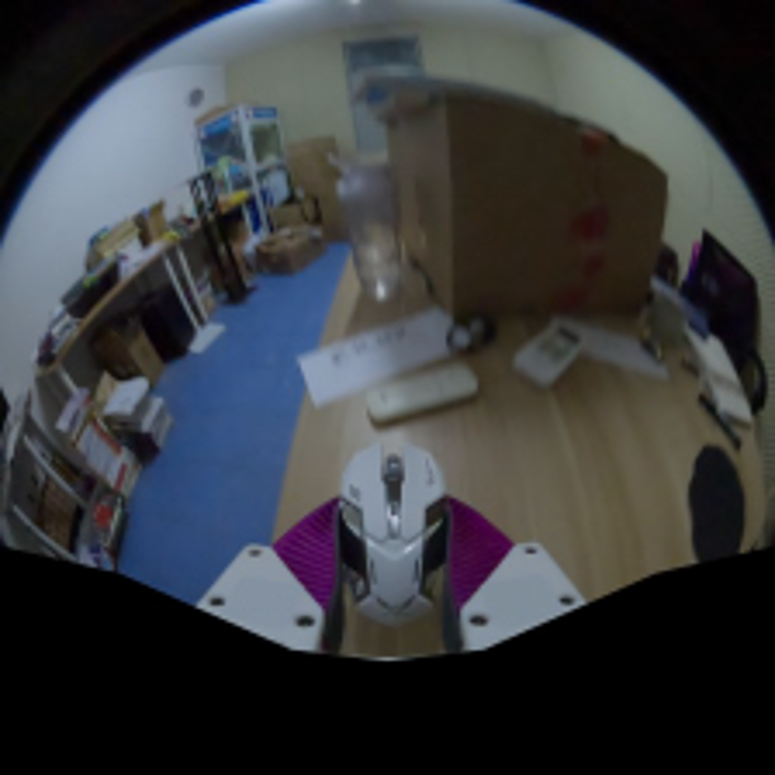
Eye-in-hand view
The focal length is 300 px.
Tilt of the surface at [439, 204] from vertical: 1 deg
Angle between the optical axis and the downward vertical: 44 deg
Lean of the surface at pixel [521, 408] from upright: 90 deg
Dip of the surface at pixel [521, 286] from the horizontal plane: 87 deg
